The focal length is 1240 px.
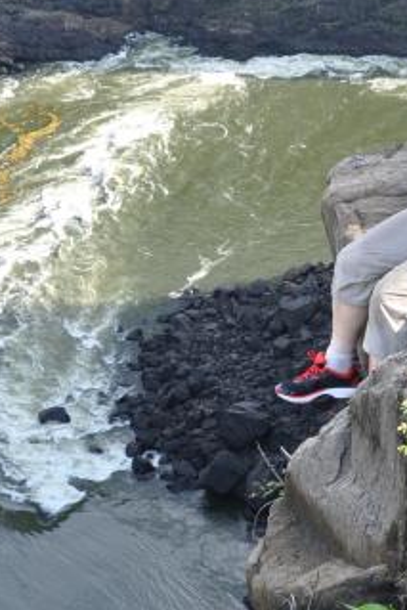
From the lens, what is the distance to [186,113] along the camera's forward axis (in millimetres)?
26230

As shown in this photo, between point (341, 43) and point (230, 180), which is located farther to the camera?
point (341, 43)

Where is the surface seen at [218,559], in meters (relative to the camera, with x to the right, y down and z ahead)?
(0.16, 2.67, 12.87)

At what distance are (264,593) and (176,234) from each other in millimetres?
14071

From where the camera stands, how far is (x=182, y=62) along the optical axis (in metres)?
30.4

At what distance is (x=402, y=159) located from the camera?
1227 centimetres

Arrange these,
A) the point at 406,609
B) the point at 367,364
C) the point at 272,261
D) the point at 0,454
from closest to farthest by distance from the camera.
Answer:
the point at 406,609, the point at 367,364, the point at 0,454, the point at 272,261

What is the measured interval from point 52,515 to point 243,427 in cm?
237

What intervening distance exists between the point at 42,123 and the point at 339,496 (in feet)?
68.8

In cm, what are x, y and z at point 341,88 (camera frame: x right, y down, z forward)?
(305, -475, 2790)

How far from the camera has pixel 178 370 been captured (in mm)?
15671

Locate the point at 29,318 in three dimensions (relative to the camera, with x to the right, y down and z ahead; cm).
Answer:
(-252, 20, 1799)

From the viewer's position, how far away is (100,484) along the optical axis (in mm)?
14320

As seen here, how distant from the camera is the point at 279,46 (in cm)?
3109

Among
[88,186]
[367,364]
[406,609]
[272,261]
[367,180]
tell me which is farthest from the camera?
[88,186]

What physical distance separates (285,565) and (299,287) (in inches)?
402

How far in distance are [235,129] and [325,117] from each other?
204cm

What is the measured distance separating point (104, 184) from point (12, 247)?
109 inches

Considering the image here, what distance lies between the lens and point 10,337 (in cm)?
1753

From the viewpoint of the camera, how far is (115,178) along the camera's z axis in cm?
2255

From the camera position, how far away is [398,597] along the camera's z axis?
5351mm

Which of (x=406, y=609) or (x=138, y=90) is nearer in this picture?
(x=406, y=609)

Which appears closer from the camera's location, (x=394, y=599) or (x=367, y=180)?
(x=394, y=599)
